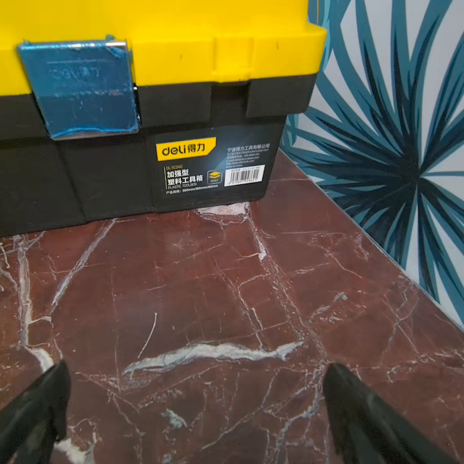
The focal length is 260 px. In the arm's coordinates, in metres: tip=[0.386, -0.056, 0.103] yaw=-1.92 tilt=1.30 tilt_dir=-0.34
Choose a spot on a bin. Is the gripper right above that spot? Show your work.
Bin: pixel (17, 116)
Spot straight below the gripper: (192, 437)
Gap right in the image ≈ -0.118 m
Gap up in the image ≈ 0.144 m
Image right, in the arm's axes = (cos(yaw), sin(yaw)) = (cos(-1.92), sin(-1.92)) = (-0.342, -0.940)
Image up, in the arm's axes = (-sin(yaw), cos(yaw)) = (0.940, -0.342)
Move = gap right · image right + gap up · image up = -0.118 · (-0.342, -0.940) + 0.144 · (0.940, -0.342) = (0.176, 0.062) m
New position = tip + move = (0.386, -0.056) + (0.176, 0.062) = (0.562, 0.006) m
Distance to move = √(0.176² + 0.062²) = 0.187 m
Lined up (within 0.02 m)? 0.187 ≥ 0.02, so no
